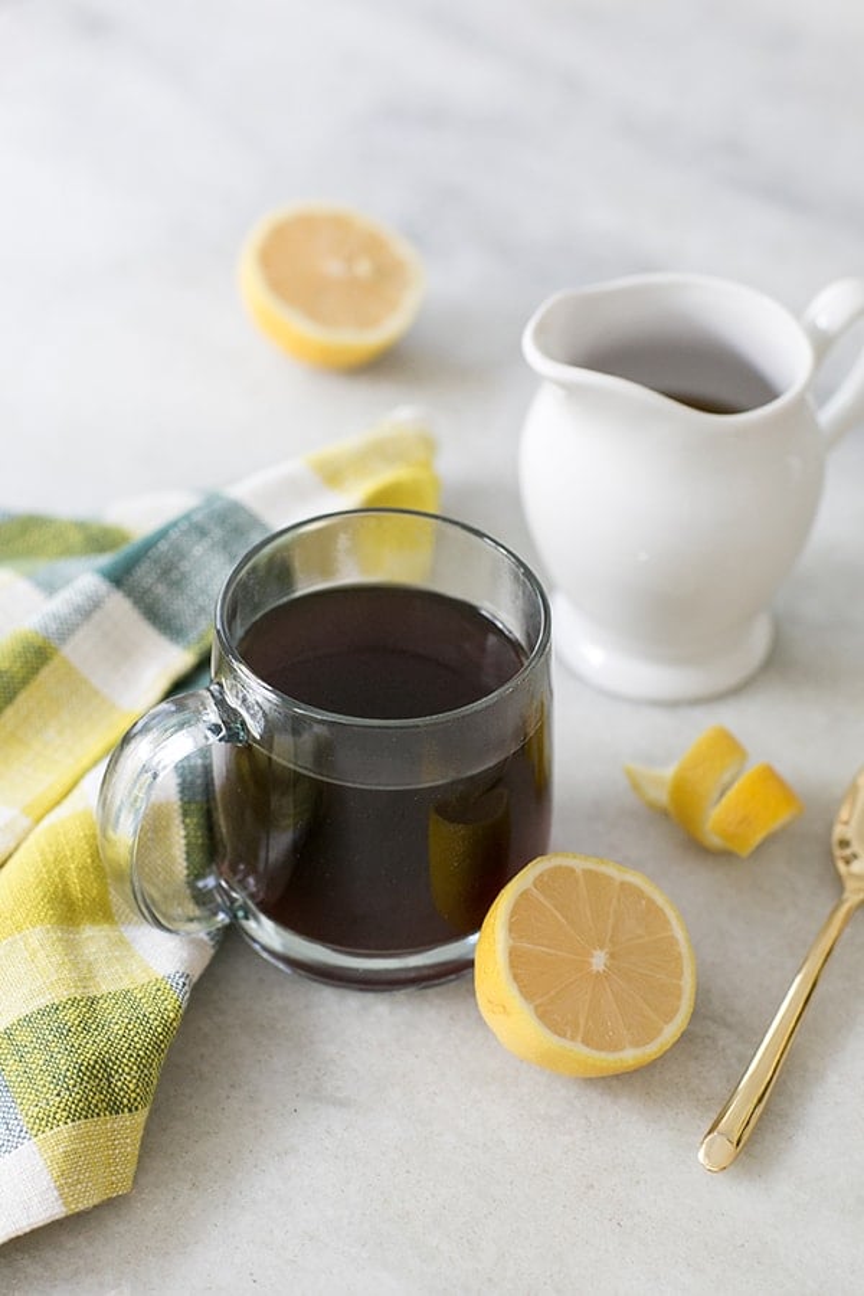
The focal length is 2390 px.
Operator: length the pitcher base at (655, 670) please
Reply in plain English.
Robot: Roughly 5.9 centimetres.
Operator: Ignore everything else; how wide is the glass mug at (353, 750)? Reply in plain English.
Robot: Around 9.1 centimetres across.
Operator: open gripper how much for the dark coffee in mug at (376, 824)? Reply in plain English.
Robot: It measures about 8.1 centimetres.
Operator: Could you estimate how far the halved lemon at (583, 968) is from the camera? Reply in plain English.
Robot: Somewhere near 57.5 centimetres.
